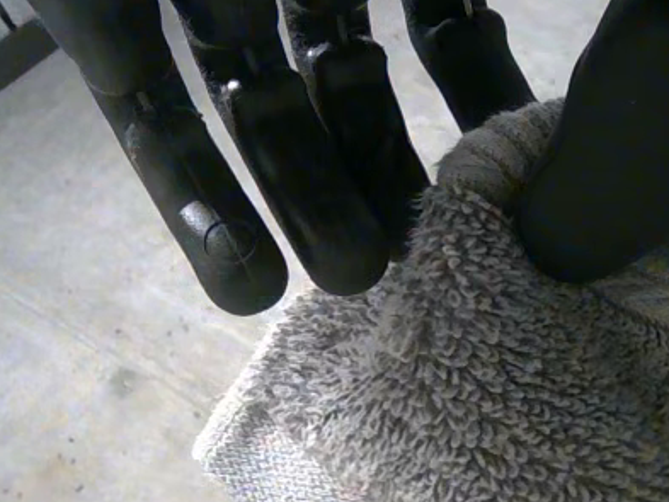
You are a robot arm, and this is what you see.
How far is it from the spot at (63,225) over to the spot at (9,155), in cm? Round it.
25
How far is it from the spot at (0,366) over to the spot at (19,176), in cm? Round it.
41
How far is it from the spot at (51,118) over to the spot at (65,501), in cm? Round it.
79
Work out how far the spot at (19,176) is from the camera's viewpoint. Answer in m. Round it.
1.27
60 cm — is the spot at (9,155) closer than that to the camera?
no
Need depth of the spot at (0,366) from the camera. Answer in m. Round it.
0.99
